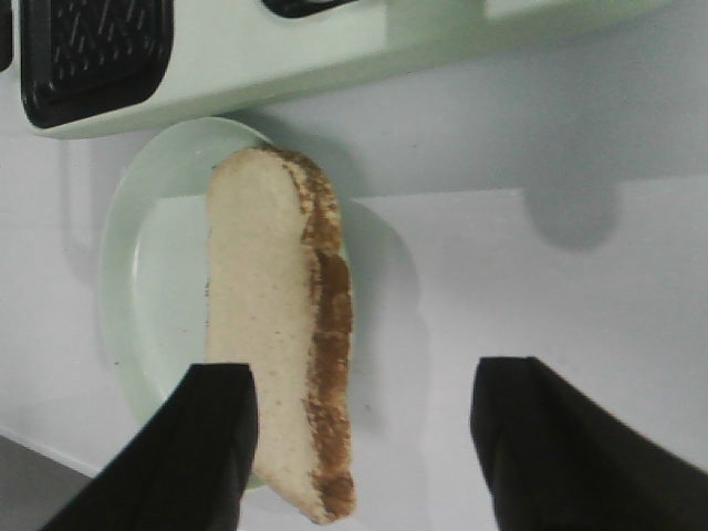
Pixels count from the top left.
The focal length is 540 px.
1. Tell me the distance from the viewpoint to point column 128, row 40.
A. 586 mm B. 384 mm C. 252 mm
C.
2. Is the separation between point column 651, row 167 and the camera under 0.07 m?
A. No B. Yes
A.
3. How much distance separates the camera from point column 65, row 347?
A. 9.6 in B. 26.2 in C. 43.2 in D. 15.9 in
D.
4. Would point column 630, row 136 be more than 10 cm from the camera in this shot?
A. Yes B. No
A.
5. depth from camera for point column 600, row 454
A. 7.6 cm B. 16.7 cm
A.
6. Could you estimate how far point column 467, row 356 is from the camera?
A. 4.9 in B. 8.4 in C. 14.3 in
B.
